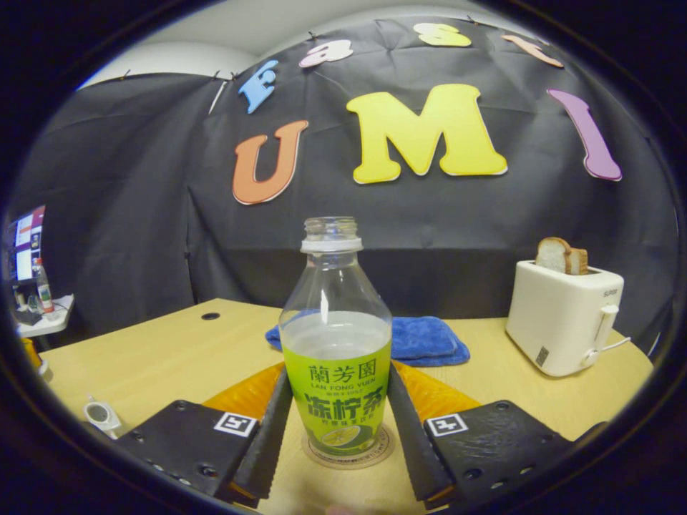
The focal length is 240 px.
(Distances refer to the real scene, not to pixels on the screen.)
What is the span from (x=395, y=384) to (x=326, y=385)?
39 mm

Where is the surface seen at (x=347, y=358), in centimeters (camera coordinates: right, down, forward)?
(0.2, 5.3, 10.1)

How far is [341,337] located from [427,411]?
0.058 meters

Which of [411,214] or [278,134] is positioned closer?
[411,214]

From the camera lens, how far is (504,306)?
45.8 cm

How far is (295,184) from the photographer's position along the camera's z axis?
64.2cm

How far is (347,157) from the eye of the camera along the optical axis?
0.580 m

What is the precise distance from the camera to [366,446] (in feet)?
0.388

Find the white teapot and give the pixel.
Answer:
(101, 415)

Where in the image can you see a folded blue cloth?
[427,340]

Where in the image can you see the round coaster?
[348, 463]

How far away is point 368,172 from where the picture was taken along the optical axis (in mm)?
561

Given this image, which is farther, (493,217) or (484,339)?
(493,217)

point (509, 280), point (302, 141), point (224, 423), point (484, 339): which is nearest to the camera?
point (224, 423)

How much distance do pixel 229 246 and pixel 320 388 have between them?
71.9 centimetres

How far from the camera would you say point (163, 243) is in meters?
0.689

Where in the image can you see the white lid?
(43, 369)

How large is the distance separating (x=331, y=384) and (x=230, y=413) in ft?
0.176

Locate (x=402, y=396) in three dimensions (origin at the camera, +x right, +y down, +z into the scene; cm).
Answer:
(3.0, 7.7, 9.5)

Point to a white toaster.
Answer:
[563, 314]

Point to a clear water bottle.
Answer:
[335, 343]

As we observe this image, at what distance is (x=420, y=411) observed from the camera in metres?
0.079

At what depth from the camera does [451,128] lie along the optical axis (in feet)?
1.487
